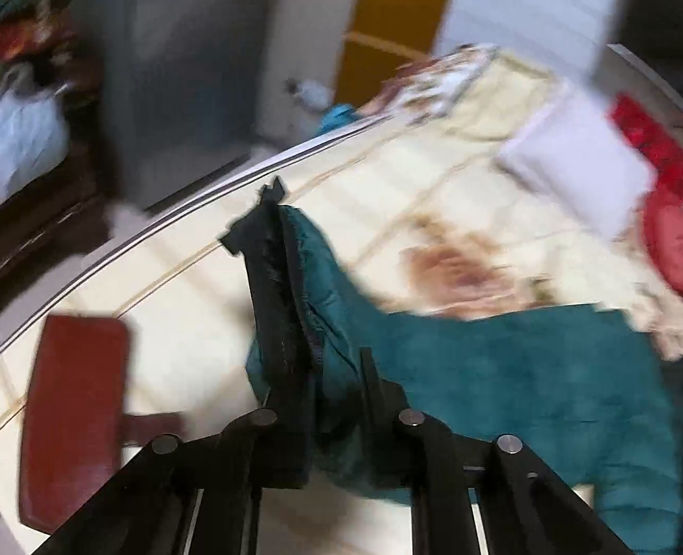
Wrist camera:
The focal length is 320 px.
Query: 0.29 m: is the point at 149,427 farther than that from the camera? Return a boolean.
Result: False
Query: Distance of the point at 378,317 from the lens, in m? No need to be exact.
Result: 0.23
Query: Is the gap between the camera and the point at 87,125 smaller than 0.3 m? Return a boolean.
Result: False
Query: Give me the depth of the point at 336,534. Answer in m. No need to be exact.
Result: 0.14
Query: distance the point at 432,63 and the point at 336,534
Answer in m. No need to be exact.
Result: 0.93
